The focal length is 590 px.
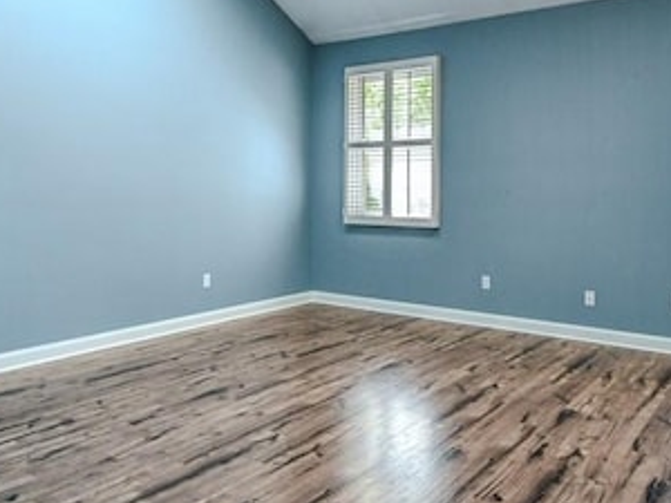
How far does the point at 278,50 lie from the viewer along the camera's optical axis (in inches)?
228

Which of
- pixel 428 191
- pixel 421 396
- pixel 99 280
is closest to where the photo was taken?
pixel 421 396

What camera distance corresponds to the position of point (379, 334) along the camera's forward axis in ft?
16.4

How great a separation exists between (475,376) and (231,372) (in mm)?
1560

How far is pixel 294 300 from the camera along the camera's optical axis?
242 inches

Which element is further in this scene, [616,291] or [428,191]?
[428,191]

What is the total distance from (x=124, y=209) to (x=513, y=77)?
133 inches

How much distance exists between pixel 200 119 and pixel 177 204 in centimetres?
76

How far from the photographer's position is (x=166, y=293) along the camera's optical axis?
498 cm

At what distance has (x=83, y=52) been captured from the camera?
4.25 m

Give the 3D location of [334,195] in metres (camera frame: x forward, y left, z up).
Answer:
(6.14, 0.00, 0.61)

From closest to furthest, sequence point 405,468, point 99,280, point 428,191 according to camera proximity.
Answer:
point 405,468, point 99,280, point 428,191

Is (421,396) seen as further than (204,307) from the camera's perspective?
No

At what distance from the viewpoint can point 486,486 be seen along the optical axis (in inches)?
96.4

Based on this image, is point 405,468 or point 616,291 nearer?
point 405,468

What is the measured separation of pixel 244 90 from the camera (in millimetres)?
5461

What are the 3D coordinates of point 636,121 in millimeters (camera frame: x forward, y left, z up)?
(4344, -2303, 1000)

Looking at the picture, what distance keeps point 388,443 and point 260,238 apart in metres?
3.23

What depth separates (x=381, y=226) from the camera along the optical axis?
5.87 meters

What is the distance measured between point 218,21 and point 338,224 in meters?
2.30

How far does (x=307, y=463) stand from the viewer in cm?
267

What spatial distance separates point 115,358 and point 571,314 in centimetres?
347

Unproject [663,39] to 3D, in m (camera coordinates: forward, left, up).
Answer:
(4.17, -2.45, 1.59)
